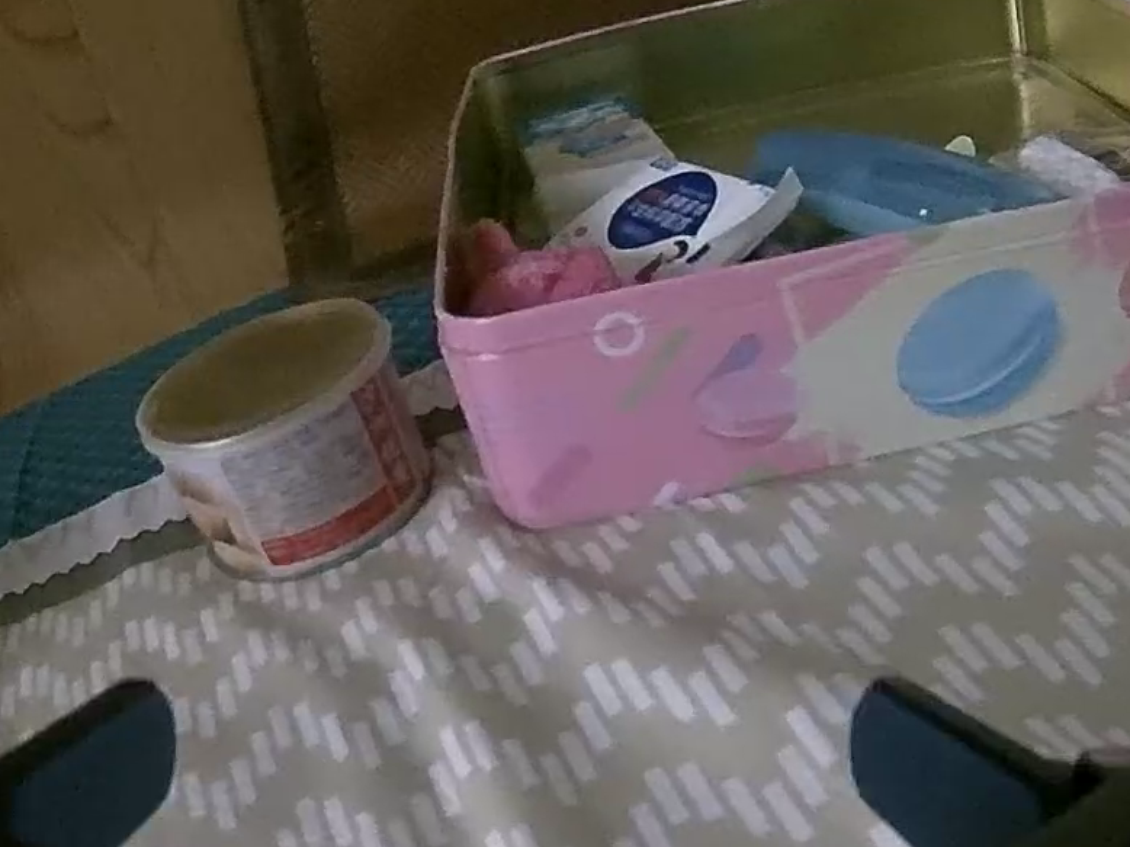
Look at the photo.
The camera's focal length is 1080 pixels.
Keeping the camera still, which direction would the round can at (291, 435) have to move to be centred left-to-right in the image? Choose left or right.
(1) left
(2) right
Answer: 2
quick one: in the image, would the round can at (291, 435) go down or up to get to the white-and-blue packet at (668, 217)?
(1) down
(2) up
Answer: 2
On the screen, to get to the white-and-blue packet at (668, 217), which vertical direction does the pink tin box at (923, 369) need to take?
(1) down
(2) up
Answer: 2
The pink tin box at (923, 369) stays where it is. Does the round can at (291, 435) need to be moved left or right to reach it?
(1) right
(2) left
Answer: 1
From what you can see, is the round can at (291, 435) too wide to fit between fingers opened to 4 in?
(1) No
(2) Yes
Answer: 1
